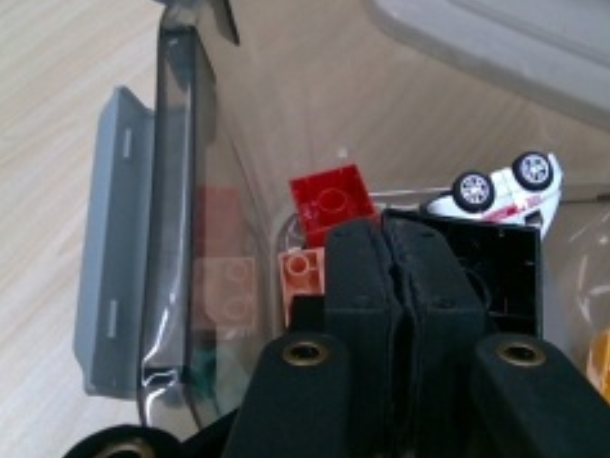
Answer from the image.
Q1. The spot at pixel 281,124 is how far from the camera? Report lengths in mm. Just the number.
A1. 298

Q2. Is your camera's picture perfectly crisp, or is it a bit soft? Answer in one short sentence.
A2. The picture is a bit soft and grainy.

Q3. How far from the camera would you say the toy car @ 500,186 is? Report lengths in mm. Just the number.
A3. 224

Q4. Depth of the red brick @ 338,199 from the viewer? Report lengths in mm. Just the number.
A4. 248

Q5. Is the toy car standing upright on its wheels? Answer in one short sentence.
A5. No, it is tipped over with its wheels facing up.

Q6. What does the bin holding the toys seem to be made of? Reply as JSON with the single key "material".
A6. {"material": "clear plastic"}

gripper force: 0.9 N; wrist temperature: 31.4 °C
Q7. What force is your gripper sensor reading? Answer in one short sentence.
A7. My gripper force reading is 0.9 N.

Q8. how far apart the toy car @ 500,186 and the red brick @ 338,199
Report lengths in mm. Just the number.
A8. 69

